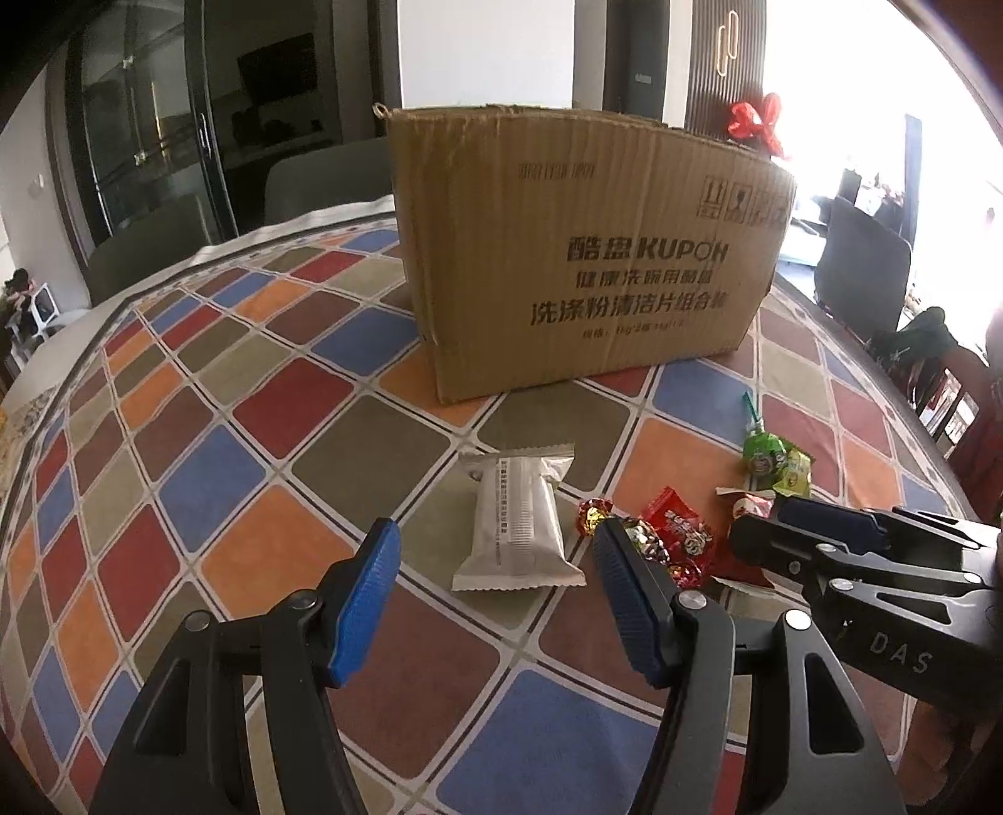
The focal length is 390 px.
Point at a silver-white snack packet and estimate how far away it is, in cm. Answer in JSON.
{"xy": [518, 521], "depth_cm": 14.2}
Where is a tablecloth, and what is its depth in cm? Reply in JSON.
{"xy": [251, 439], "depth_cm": 20.1}
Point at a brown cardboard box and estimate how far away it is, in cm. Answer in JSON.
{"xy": [583, 251], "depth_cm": 15.9}
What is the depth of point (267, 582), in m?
0.14
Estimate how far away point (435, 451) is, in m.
0.20
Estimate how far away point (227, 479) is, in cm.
18.1
